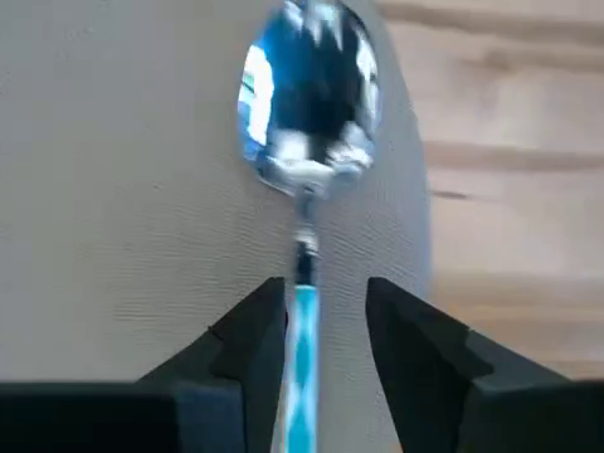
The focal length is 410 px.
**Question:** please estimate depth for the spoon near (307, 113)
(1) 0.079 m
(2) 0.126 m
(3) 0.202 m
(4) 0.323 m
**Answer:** (2)

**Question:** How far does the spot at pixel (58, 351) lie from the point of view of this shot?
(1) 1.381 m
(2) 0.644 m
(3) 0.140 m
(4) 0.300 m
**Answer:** (3)

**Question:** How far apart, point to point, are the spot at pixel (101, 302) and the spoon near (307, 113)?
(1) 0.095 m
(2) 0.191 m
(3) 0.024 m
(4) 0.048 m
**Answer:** (1)

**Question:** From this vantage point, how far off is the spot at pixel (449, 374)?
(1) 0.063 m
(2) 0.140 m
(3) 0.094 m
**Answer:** (1)

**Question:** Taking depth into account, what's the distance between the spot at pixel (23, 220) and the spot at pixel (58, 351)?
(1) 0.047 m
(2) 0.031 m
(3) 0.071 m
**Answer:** (1)

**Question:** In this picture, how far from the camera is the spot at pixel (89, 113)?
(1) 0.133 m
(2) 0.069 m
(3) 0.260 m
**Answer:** (1)

